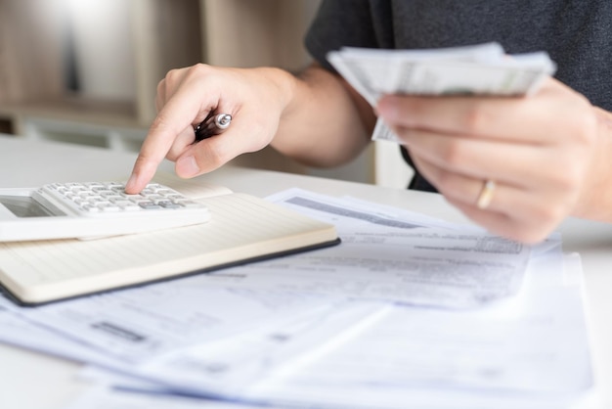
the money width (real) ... 5.4 centimetres
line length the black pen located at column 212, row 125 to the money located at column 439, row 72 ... 28.7 centimetres
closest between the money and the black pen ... The money
